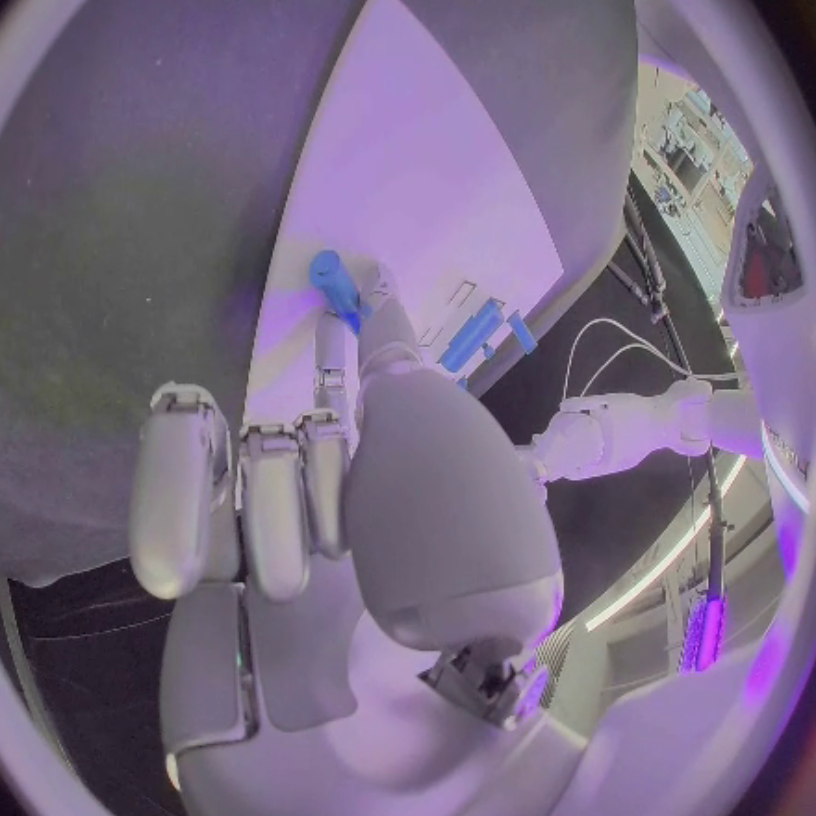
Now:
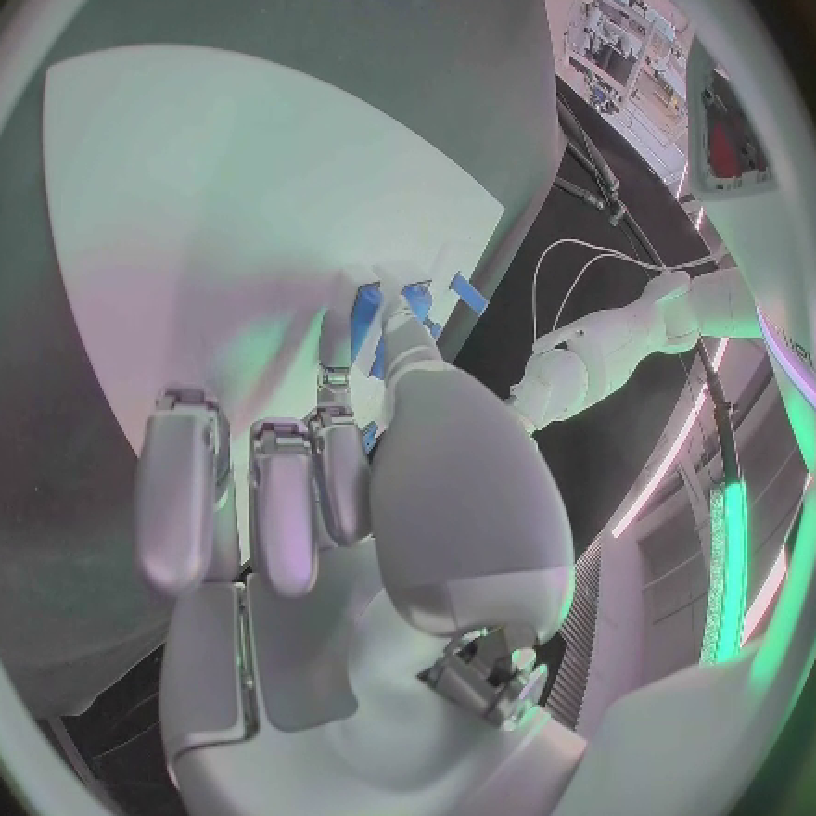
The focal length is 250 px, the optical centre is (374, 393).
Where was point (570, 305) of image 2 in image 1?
[600, 379]
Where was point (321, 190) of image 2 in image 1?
[471, 199]
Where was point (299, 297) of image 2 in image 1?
[427, 267]
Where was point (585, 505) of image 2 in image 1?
[571, 579]
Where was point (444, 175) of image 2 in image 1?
[535, 225]
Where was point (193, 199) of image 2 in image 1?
[414, 158]
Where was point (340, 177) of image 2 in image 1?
[483, 196]
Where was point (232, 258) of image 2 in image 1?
[411, 213]
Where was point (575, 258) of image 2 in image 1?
[613, 340]
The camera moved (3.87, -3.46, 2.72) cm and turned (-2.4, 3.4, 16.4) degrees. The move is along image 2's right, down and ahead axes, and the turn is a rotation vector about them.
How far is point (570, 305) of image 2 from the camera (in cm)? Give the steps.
In image 1: (600, 379)
Lens distortion: too large to triangulate
Estimated depth ≈ 56.6 cm
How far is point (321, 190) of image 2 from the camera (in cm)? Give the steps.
In image 1: (471, 199)
Lens distortion: too large to triangulate
Estimated depth ≈ 8.2 cm
